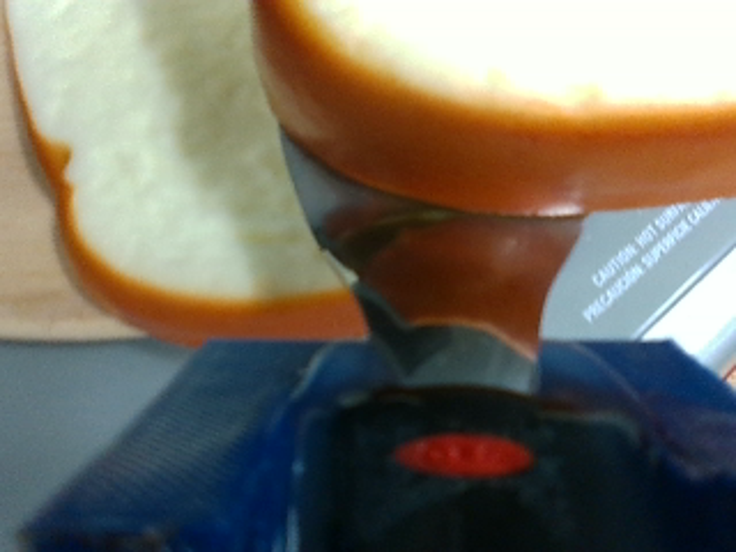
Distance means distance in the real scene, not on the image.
Operator: Compute the norm of the vector from the point at [19, 417] to the point at [203, 166].
Robot: Roughly 5.8 cm
Operator: Compute the norm of the vector from the point at [60, 63] to the point at [201, 272].
Robot: Roughly 4.5 cm
Operator: Compute the norm of the vector from the point at [704, 323] to the point at [116, 258].
Robot: Roughly 12.4 cm
Operator: From the camera, how far is the point at [60, 63]?
Robot: Roughly 11.9 cm
Operator: Of the two, the point at [704, 323] and the point at [116, 258], which is closest to the camera?
Robot: The point at [116, 258]
Operator: i need the depth for the point at [19, 417]
Robot: Roughly 12.8 cm
Operator: I need to know: is the point at [201, 272] over 20 cm from the camera? Return a boolean.
Robot: False
Operator: Estimate the distance between the camera and the point at [203, 166].
Robot: Roughly 11.4 cm
